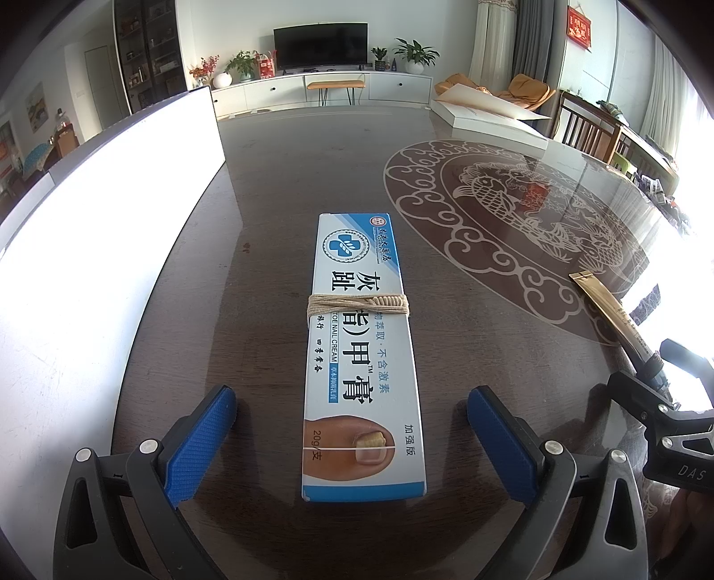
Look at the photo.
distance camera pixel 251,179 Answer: I'd say 23.5 cm.
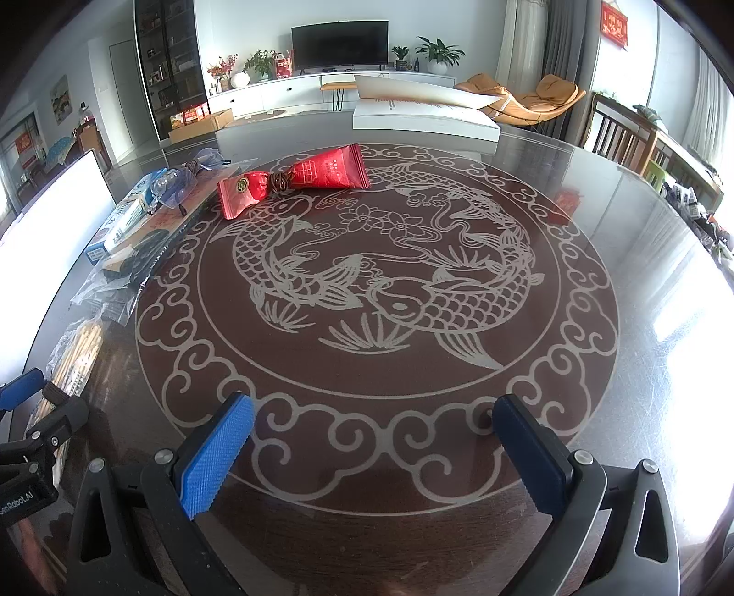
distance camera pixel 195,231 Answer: I'd say 19.3 cm.
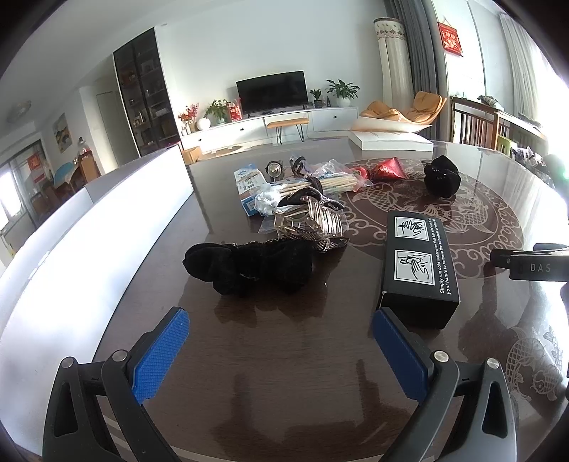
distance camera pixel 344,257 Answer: I'd say 20.1 cm.
